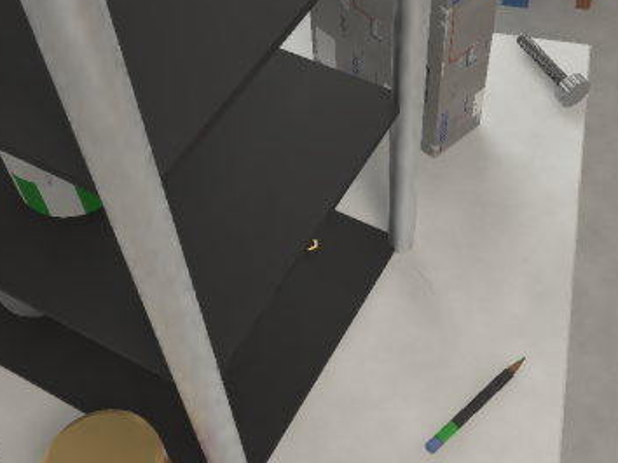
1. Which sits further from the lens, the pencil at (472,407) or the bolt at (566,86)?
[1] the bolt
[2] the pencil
[1]
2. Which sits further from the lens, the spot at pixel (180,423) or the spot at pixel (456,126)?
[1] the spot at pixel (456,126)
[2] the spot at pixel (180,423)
[1]
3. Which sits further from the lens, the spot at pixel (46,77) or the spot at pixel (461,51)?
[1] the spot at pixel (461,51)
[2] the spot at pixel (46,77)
[1]
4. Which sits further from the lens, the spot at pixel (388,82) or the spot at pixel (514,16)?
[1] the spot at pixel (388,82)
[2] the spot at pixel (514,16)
[2]
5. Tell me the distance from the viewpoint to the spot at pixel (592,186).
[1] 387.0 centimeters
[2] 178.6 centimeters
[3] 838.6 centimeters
[2]
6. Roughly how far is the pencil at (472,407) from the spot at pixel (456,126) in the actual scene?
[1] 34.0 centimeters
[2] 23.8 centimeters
[2]
